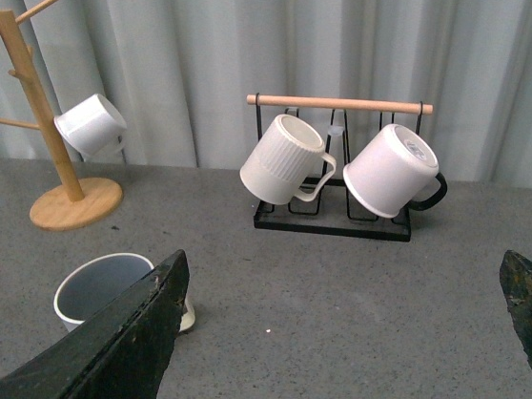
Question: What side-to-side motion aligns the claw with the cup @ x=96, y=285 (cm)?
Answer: left by 21.3

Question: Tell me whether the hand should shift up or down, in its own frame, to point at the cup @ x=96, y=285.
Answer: down

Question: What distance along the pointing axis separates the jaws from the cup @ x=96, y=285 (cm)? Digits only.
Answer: 18.7

